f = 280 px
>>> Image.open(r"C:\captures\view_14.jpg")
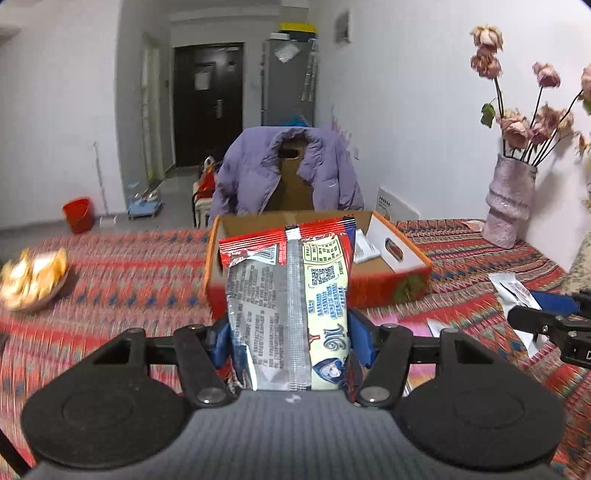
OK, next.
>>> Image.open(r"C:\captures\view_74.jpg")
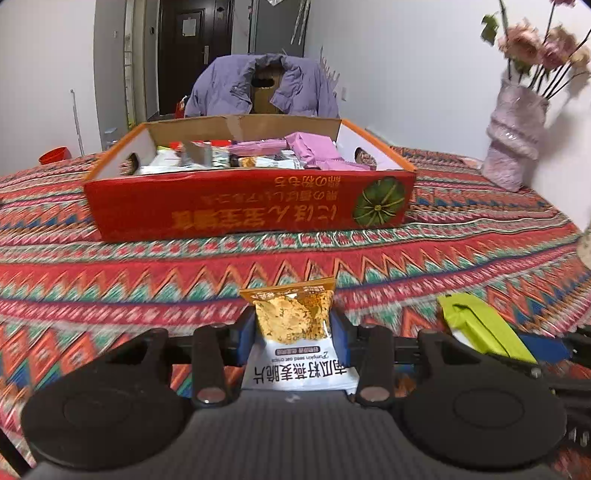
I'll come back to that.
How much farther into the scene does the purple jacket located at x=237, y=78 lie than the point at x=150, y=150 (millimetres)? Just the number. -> 556
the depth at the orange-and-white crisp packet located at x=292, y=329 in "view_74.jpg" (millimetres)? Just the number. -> 132
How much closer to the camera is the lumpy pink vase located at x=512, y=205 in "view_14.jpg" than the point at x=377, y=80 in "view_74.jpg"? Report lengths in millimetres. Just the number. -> 680
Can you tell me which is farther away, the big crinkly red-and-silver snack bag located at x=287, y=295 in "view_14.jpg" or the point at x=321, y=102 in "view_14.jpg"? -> point at x=321, y=102 in "view_14.jpg"
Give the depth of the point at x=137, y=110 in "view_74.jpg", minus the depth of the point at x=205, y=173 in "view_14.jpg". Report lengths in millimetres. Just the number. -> 1565
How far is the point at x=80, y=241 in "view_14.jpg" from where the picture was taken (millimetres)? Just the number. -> 545
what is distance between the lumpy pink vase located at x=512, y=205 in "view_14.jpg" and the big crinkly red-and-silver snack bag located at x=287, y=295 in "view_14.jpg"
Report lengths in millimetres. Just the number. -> 699
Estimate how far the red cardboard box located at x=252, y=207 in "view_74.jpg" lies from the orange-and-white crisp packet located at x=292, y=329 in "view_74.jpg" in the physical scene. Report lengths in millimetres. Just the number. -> 139
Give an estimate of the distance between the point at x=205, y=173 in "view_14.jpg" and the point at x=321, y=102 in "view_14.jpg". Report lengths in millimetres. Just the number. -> 1604
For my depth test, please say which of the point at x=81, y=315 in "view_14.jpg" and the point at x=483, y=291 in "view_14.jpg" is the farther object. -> point at x=483, y=291 in "view_14.jpg"
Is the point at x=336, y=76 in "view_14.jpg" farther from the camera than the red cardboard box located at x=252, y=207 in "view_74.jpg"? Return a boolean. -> True
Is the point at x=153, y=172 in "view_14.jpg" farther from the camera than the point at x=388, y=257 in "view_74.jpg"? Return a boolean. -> True
